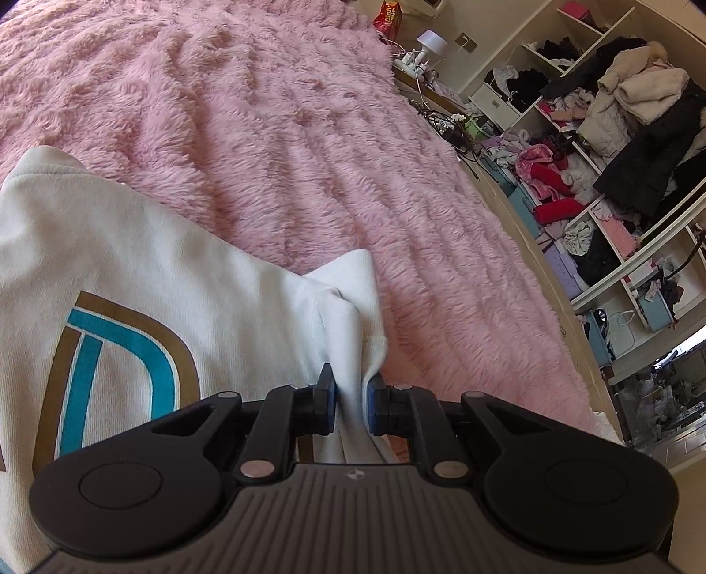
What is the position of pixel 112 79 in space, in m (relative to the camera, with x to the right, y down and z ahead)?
(-0.257, -0.229, 0.221)

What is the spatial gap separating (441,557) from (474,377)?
0.241 metres

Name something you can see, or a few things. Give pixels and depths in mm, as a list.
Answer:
- pink fluffy blanket (287,132): 321 mm

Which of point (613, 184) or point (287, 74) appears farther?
point (613, 184)

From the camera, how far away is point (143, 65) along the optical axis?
0.259m

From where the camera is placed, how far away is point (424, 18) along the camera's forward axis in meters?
1.301

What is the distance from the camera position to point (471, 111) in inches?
79.88

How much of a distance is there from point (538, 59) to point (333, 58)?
2.090 meters

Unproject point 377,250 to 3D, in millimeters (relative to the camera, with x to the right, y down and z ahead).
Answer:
(20, -39, 282)

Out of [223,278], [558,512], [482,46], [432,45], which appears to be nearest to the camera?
[558,512]

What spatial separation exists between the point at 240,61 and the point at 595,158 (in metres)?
1.918

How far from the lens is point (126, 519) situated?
42 mm

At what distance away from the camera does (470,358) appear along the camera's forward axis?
278mm

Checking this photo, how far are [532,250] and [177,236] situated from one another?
93.4 cm

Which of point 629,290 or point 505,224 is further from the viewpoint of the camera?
point 629,290

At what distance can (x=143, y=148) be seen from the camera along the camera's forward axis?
198 mm

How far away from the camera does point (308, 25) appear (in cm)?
80.7

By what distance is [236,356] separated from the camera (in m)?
0.123
